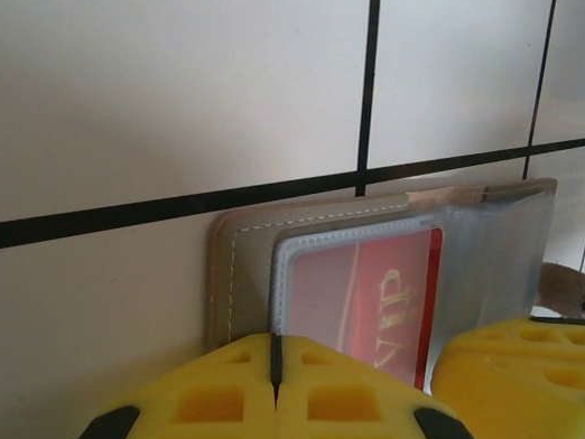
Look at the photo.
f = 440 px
* **forward gap from the jaw tips along the gripper's axis to the red card @ (362, 289):** 0.8 in.
* **gripper aim correction toward the red card @ (362, 289):** Right by 0.8 in / up by 0.1 in.
